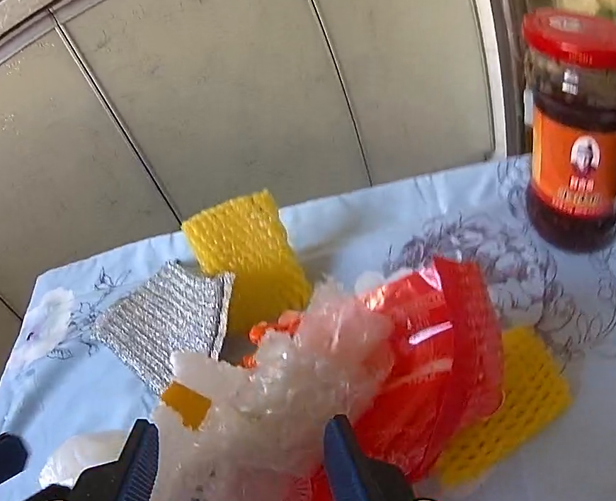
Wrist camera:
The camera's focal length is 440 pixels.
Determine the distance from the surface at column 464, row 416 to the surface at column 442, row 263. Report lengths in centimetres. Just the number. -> 5.3
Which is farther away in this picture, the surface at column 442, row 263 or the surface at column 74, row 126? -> surface at column 74, row 126
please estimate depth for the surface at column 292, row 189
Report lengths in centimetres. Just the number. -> 87.5
